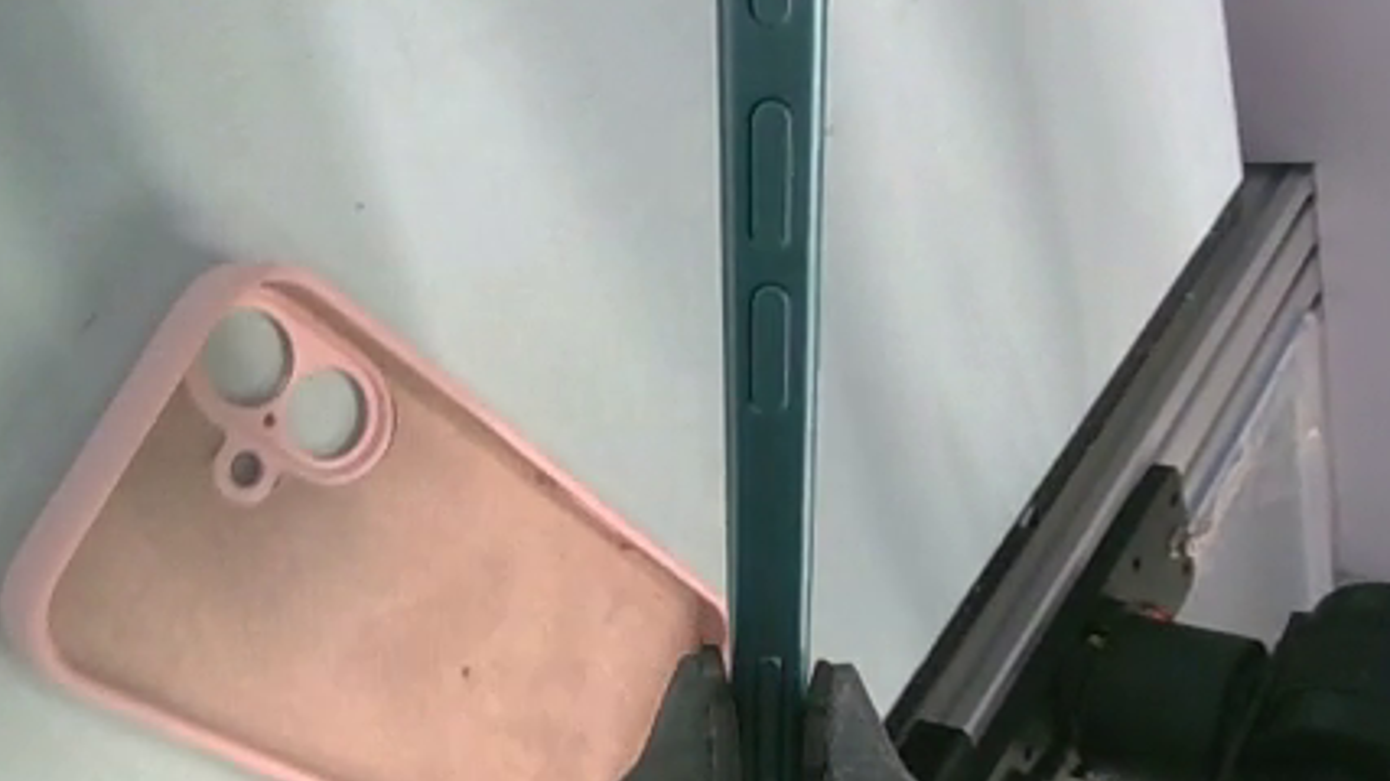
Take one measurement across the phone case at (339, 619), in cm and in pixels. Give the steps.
Physical span ≈ 7.9 cm
Opposite edges: (236, 762), (489, 414)
Span in pixels = √((489 - 236)² + (762 - 414)²) = 430 px
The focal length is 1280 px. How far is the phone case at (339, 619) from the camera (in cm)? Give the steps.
Depth = focal length · physical span / span in pixels = 1280 · 7.9 / 430 = 23.5 cm
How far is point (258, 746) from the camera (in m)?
0.224
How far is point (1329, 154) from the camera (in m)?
0.625
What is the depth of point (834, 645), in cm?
36.5
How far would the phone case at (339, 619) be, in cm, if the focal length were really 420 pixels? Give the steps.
Depth = focal length · physical span / span in pixels = 420 · 7.9 / 430 = 7.7 cm
